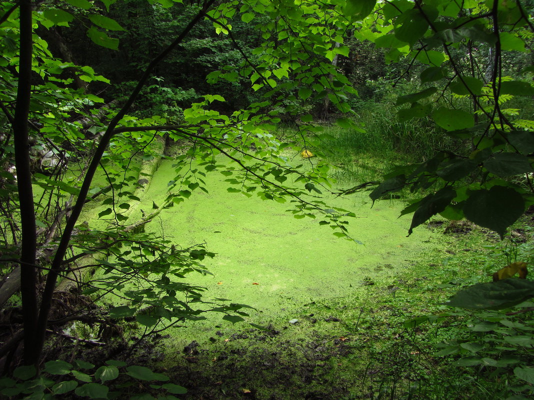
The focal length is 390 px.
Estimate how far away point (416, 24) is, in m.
0.60
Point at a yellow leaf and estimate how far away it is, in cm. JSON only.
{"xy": [511, 271], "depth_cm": 88.0}
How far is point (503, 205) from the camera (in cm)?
55.0
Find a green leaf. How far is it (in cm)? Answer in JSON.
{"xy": [494, 208], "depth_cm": 55.1}
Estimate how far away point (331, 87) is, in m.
0.98
